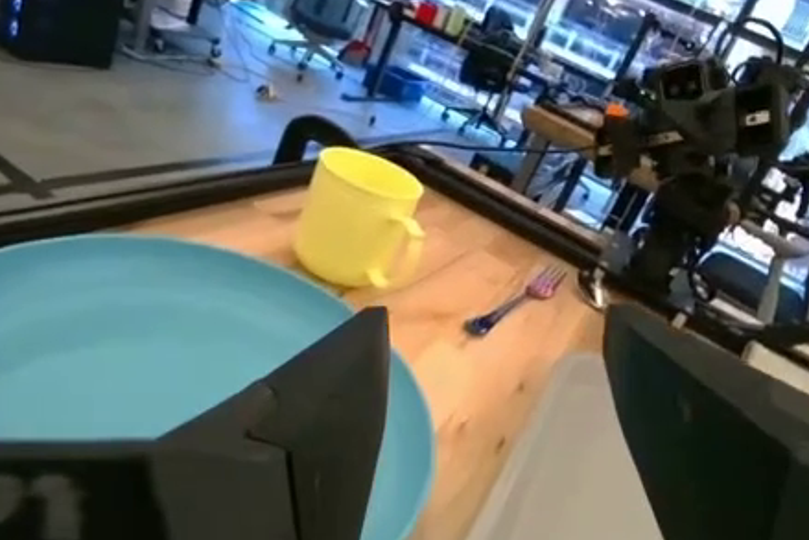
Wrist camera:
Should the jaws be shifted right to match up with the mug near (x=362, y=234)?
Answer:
No.
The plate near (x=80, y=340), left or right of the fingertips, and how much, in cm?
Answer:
Left 21.0 centimetres.
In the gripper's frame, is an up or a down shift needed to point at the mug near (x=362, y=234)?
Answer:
Down.
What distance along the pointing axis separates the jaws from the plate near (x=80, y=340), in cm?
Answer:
About 18.2 centimetres.
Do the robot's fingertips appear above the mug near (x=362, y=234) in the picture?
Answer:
No.
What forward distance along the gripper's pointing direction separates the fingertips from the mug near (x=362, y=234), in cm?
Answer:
About 33.1 centimetres.
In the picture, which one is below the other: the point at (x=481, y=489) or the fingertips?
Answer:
The point at (x=481, y=489).
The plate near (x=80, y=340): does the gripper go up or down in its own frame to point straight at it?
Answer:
Down.
